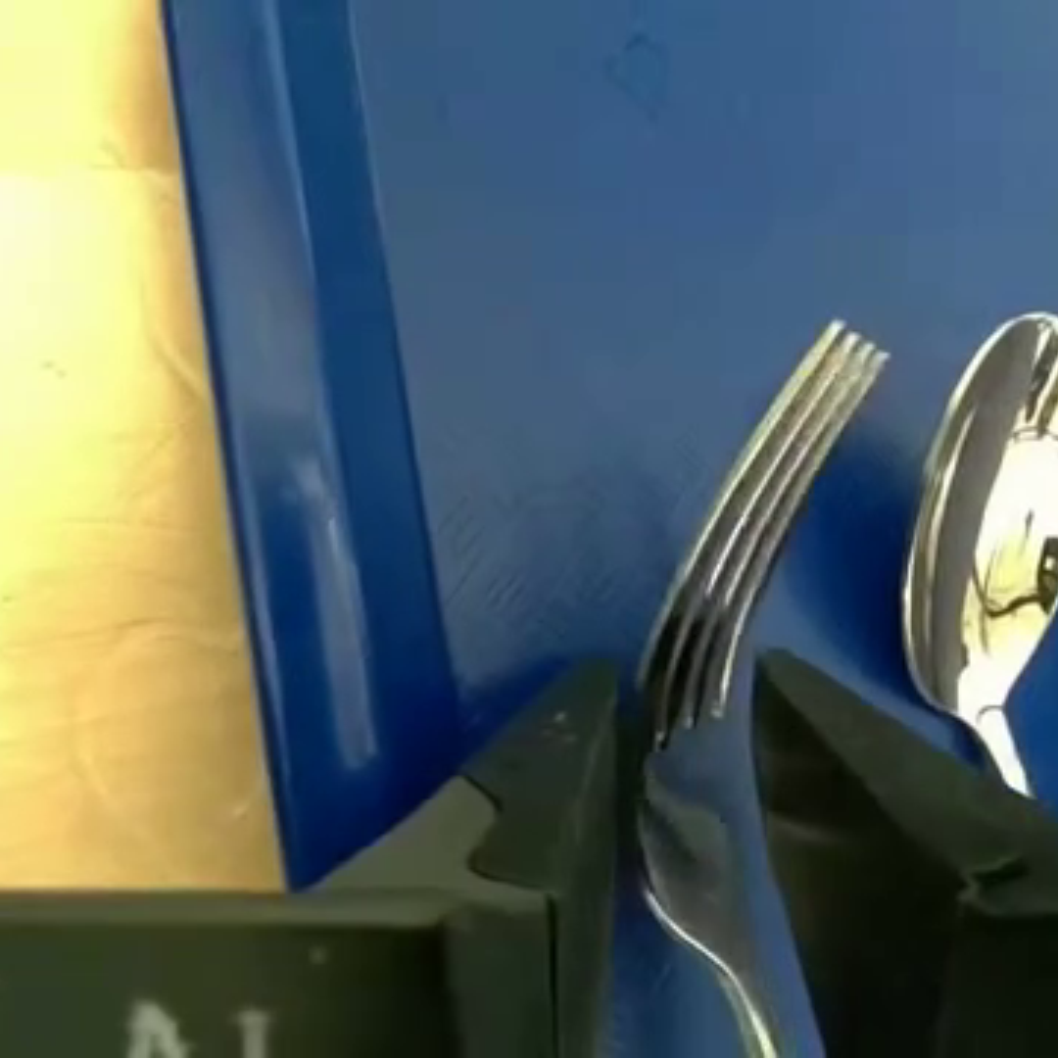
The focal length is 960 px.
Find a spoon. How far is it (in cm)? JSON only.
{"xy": [1006, 459], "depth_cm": 12.1}
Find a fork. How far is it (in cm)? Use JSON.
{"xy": [692, 883], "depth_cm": 11.3}
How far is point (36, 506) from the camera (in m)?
0.093
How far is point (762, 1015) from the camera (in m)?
0.116
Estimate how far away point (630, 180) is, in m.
0.124
